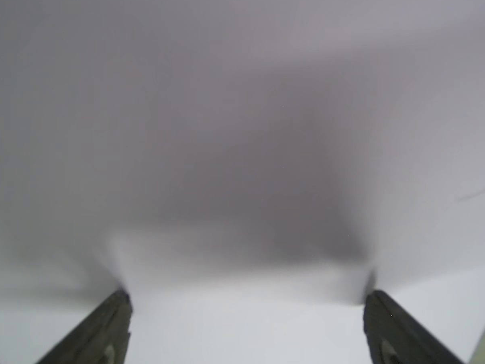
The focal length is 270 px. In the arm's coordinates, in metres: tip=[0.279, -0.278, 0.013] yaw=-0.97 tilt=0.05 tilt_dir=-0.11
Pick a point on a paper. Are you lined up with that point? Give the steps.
Paper: at (236, 142)
Spot straight below the gripper: (241, 301)
Error right in the picture ≈ -0.001 m
Error up in the picture ≈ 0.059 m
Picture right, in the arm's axes = (cos(yaw), sin(yaw)) = (cos(-0.97), sin(-0.97)) = (0.565, -0.825)
Picture up, in the arm's axes = (-sin(yaw), cos(yaw)) = (0.825, 0.565)
Move = error right · picture right + error up · picture up = -0.001 · (0.565, -0.825) + 0.059 · (0.825, 0.565) = (0.048, 0.034) m
New position = tip + move = (0.279, -0.278) + (0.048, 0.034) = (0.327, -0.244) m
Distance to move = √(0.048² + 0.034²) = 0.059 m
Lined up (within 0.02 m)? 0.059 ≥ 0.02, so no
